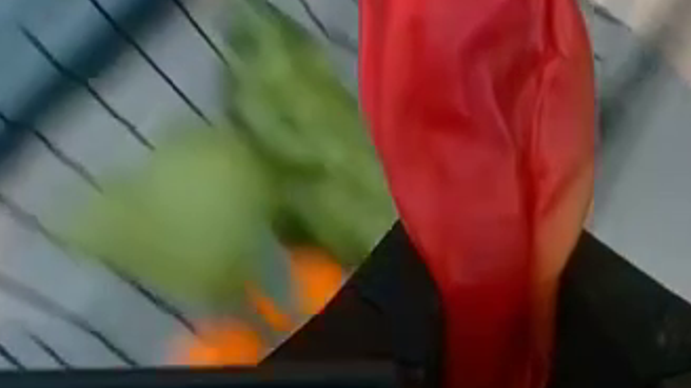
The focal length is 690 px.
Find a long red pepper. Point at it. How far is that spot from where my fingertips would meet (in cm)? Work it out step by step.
Where the fingertips would meet: at (495, 246), depth ≈ 11.0 cm
Long red pepper: at (475, 39), depth ≈ 8.1 cm
Forward = object depth − fingertip depth = 8.1 − 11.0 = -2.9 cm
Right of the fingertips ≈ -0.5 cm
Down from the fingertips ≈ -2.9 cm
Total distance = √(forward² + right² + down²) = √((-2.9)² + (-0.5)² + (-2.9)²) = 4.1 cm
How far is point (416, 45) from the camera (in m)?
0.081
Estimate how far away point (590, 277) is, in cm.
7.8
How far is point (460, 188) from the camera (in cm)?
7.9
